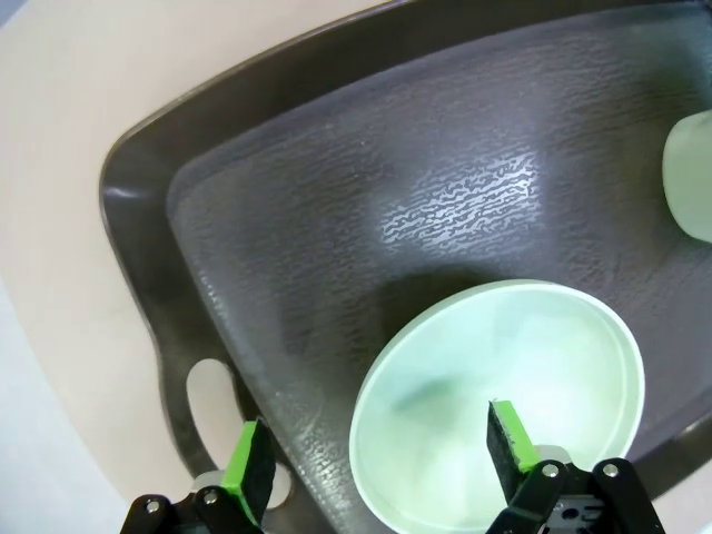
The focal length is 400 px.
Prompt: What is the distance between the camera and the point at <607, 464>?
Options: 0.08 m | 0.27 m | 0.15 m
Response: 0.08 m

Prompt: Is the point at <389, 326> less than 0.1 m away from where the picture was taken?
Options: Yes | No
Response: No

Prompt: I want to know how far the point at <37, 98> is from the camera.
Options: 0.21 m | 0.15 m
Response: 0.15 m

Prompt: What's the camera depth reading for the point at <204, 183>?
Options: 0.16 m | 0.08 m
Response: 0.16 m

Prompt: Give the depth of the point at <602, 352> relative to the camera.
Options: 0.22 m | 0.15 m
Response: 0.15 m

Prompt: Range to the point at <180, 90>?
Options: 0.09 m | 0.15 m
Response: 0.15 m

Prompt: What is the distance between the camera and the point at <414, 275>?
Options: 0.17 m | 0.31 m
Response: 0.17 m

